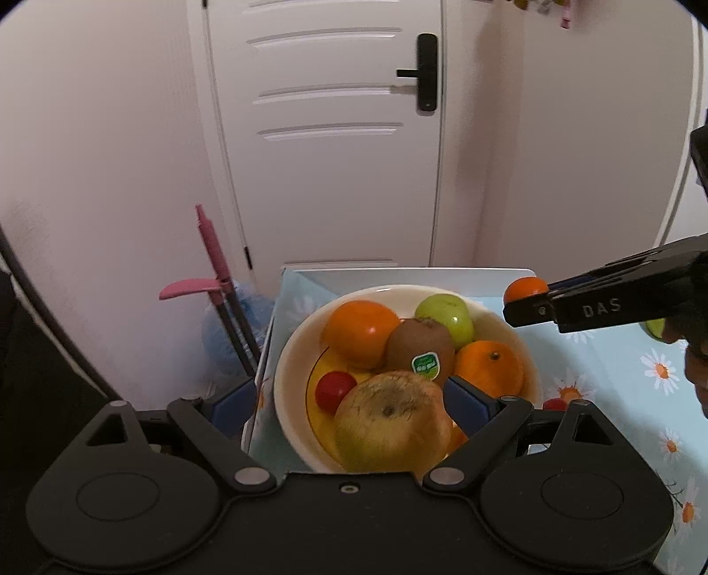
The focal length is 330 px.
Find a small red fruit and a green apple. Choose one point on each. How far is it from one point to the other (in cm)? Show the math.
Small red fruit: at (334, 389), depth ≈ 22.7 cm
Green apple: at (447, 316), depth ≈ 25.1 cm
Gap in the image plane ≈ 10.1 cm
Depth gap = 25.1 - 22.7 = 2.4 cm
Straight-line distance = sqrt(gap in the image plane^2 + depth gap^2) = sqrt(10.1^2 + 2.4^2) = 10.4 cm
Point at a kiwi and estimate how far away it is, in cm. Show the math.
Position in the image: (421, 347)
Edges: (388, 339), (454, 356)
Span in the image = sqrt((454 - 388)^2 + (356 - 339)^2) = 68 px
Physical span ≈ 4.8 cm
Depth = focal length * physical span / span in the image = 330 * 4.8 / 68 = 23.3 cm
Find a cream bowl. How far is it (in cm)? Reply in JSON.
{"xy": [292, 354], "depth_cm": 25.2}
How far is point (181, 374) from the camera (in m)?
0.901
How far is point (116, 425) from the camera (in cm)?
7.7
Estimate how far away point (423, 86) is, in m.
0.865
